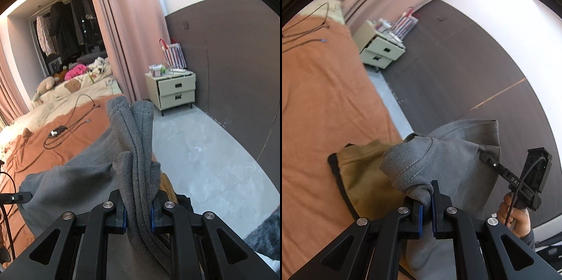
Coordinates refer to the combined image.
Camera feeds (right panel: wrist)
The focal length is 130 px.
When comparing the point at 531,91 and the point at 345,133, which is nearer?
the point at 345,133

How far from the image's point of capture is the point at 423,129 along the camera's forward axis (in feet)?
3.949

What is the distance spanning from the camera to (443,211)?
75mm

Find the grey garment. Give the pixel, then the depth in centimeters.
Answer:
[446, 155], 13.4 centimeters

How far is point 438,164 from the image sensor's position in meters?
0.122

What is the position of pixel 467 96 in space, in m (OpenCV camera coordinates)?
(0.360, -0.352, 0.980)

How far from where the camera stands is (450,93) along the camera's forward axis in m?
1.040

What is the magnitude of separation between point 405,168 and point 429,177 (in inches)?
0.97

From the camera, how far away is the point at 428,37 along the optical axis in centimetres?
101.0

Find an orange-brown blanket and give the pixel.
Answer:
(306, 103)

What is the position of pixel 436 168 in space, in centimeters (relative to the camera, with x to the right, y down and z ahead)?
(1.3, 2.6, 11.9)

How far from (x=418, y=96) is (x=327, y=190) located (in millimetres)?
1115

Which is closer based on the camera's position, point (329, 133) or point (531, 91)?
point (329, 133)

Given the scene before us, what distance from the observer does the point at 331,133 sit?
0.745 ft

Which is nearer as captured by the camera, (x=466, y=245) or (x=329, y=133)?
(x=466, y=245)

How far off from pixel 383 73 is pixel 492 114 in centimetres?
115.0

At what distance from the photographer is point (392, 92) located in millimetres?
1275

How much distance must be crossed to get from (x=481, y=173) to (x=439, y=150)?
102 millimetres

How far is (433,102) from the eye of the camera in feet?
3.680
